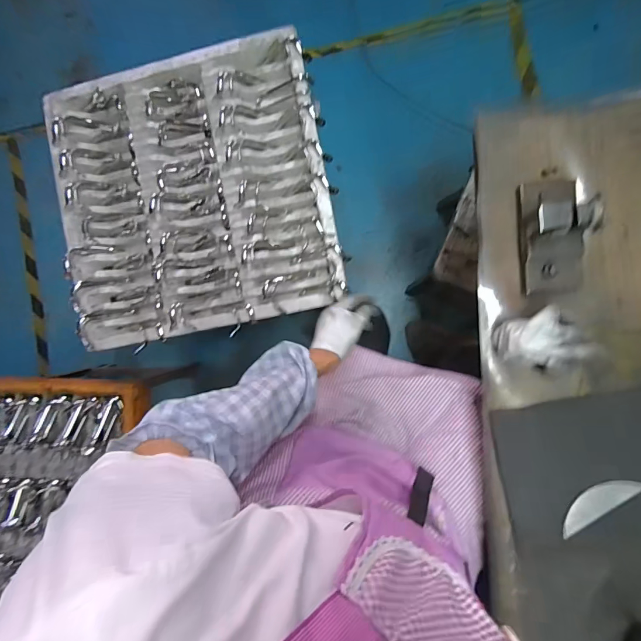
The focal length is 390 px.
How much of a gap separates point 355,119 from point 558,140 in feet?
3.449

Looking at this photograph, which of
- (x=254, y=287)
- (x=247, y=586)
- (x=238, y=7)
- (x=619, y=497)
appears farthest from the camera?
(x=238, y=7)

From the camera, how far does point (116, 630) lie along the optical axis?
137 millimetres

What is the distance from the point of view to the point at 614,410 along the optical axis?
0.448 meters

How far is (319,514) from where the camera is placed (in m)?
0.274

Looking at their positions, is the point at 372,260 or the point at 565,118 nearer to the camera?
the point at 565,118

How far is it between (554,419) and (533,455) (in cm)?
5.2

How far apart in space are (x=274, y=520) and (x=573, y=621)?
0.487 m

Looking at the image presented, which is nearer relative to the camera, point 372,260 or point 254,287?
point 254,287

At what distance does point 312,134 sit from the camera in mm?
755

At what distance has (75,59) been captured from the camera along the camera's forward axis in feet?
5.359

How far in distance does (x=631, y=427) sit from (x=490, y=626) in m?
0.328

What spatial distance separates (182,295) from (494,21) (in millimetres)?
1282

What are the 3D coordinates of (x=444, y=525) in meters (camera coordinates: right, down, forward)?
(0.157, 0.260, 0.489)

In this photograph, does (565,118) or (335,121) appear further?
(335,121)

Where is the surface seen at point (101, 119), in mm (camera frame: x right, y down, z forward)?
(-491, -452, 866)

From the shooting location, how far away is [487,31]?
3.997ft

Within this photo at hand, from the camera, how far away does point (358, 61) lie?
4.332 feet

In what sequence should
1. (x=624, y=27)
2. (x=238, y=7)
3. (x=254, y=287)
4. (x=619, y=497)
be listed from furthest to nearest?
(x=238, y=7)
(x=624, y=27)
(x=254, y=287)
(x=619, y=497)

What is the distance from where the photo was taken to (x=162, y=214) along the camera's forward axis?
78.5cm

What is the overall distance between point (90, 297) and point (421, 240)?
996mm

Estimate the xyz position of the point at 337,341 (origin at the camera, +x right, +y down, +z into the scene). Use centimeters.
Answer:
(2.4, 2.9, 54.3)

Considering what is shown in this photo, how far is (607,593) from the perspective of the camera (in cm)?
46.7
